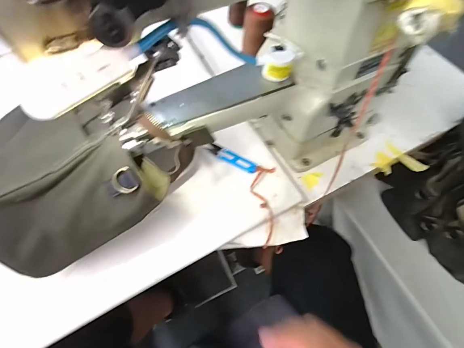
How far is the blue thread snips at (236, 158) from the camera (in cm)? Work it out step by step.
Opposite edges: (208, 147), (257, 170)
Physical size: about 9.0 cm
Size in the image = sqrt((257 - 208)^2 + (170 - 147)^2) = 54 px
Focal length: about 270 px
Distance from the camera = focal length * physical size / size in the image = 270 * 9.0 / 54 = 45.0 cm
